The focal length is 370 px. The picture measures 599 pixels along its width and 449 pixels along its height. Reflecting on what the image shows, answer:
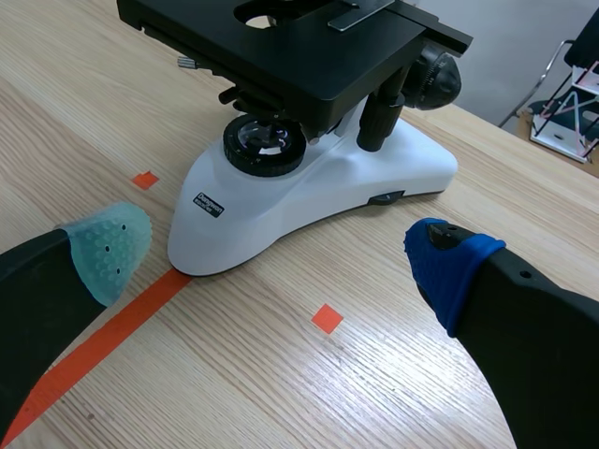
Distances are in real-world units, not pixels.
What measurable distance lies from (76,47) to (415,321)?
20.24 inches

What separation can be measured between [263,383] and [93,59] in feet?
1.437

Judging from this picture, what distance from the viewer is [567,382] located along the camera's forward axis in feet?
0.212

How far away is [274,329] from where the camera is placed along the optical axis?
28.1 cm

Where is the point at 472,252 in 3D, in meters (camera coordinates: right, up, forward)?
(0.041, -0.007, 0.090)

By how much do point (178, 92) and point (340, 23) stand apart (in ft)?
0.977

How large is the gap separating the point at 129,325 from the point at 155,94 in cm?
28.2

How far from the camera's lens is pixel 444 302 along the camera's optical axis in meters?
0.101

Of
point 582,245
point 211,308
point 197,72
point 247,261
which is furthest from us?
point 197,72

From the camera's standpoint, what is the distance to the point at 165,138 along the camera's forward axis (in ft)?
1.266

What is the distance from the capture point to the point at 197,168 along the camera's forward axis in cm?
28.6

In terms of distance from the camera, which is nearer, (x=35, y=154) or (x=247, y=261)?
(x=247, y=261)

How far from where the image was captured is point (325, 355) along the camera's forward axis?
0.276 m

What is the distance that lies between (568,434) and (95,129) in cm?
43.2

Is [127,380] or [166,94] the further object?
[166,94]

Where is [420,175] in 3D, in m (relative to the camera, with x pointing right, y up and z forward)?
(0.115, 0.047, 0.366)

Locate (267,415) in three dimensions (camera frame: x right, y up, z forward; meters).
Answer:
(-0.026, -0.130, 0.244)

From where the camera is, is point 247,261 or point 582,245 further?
point 582,245

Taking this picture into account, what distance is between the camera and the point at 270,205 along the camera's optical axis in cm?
27.6

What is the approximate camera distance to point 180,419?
234mm

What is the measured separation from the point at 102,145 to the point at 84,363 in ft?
0.716

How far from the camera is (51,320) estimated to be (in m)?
0.083

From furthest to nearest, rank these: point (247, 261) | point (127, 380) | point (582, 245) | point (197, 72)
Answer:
point (197, 72) → point (582, 245) → point (247, 261) → point (127, 380)
